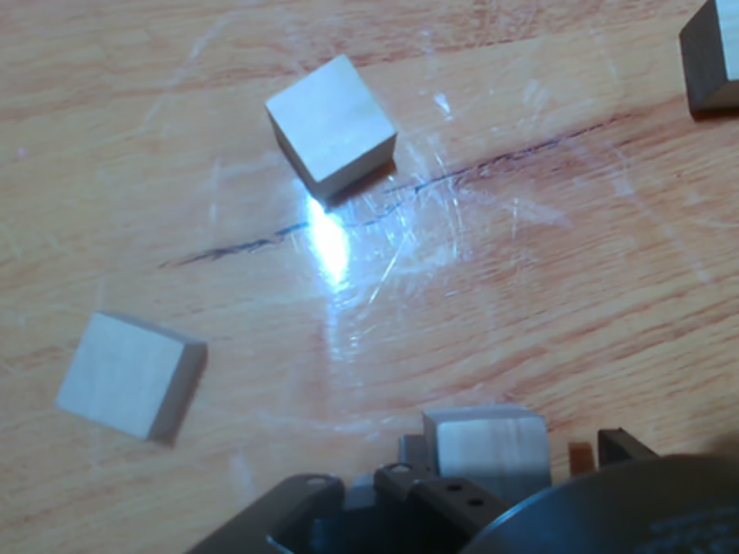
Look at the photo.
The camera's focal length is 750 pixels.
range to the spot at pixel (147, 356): 8.8 in
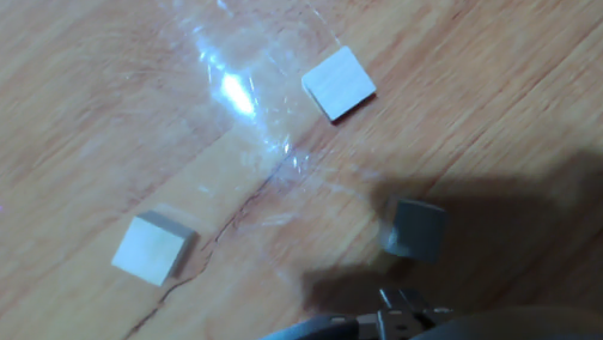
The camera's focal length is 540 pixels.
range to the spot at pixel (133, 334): 13.0 in
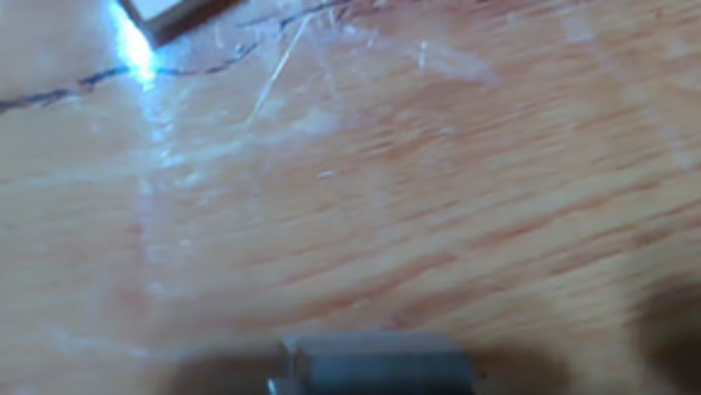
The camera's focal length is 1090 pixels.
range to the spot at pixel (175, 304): 10.4 in
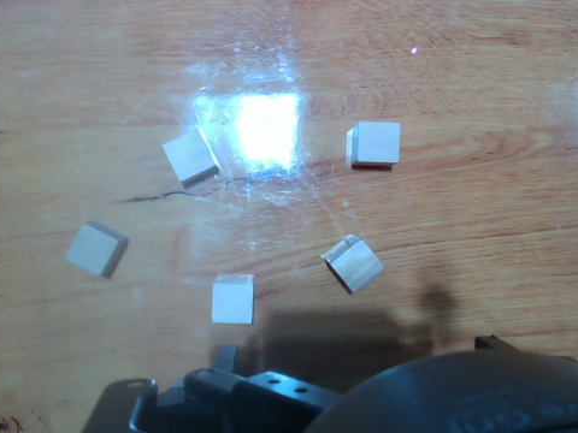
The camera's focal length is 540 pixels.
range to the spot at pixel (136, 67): 16.6 in
